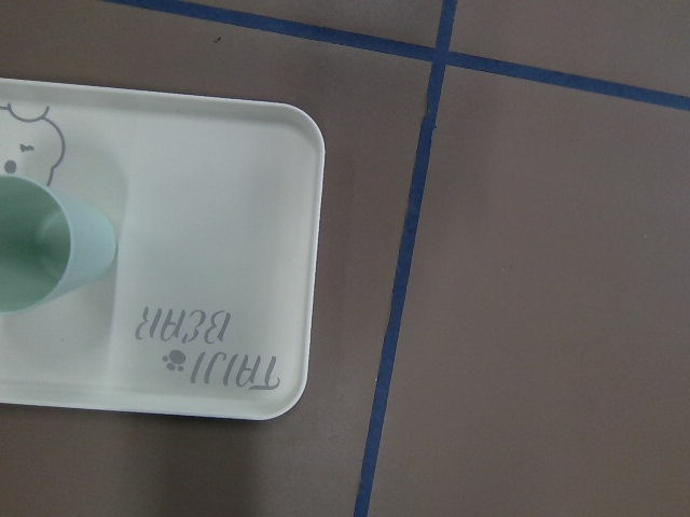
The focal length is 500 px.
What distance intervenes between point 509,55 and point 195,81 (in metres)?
0.228

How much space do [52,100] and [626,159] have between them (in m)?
0.417

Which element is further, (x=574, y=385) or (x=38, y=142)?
(x=574, y=385)

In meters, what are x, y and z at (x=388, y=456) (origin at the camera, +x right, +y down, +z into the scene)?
(0.031, 0.147, 0.368)

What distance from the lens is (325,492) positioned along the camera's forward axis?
0.366 metres

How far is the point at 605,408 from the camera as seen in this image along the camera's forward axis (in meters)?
0.375

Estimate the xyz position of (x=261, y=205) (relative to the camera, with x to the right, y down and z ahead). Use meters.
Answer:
(-0.061, -0.037, 0.356)

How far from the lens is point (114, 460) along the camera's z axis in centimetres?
35.7

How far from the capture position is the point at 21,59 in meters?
0.348

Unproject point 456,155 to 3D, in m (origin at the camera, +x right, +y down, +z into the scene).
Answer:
(0.081, -0.074, 0.365)

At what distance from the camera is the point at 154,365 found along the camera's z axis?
0.356m

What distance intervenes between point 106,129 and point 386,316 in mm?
239

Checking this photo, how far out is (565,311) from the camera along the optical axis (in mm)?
372

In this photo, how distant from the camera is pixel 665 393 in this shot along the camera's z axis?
0.378m

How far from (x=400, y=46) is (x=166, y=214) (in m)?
0.207

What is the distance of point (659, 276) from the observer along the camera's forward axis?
0.375 metres

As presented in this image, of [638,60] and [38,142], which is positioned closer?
[38,142]

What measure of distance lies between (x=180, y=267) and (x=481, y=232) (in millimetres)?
219

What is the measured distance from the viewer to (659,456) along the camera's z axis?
0.379m

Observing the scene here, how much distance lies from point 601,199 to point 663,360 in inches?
5.17
